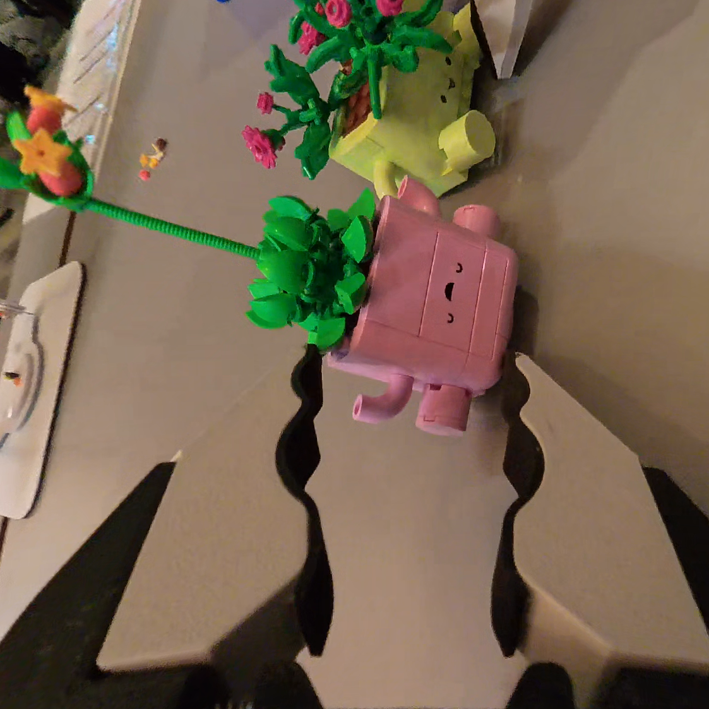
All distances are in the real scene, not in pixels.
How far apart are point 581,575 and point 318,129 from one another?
0.574ft

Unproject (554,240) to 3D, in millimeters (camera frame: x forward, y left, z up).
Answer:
(168, -68, 37)

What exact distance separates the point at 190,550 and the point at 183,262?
0.308m

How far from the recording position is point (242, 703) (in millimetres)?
65

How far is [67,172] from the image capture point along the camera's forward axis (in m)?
0.124

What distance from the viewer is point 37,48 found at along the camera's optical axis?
14.601ft

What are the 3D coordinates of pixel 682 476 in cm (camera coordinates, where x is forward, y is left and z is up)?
(12.0, -8.7, -3.2)

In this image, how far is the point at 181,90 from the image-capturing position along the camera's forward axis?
435 millimetres

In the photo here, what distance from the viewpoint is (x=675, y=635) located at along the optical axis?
2.22 inches

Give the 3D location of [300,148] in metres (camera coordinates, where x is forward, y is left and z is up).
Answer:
(0.199, 0.017, 0.073)

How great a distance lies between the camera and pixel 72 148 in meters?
0.125

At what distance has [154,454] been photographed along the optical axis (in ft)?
1.054

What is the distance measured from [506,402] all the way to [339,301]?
5.2cm

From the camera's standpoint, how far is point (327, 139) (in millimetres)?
198

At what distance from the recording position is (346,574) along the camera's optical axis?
19.1 cm
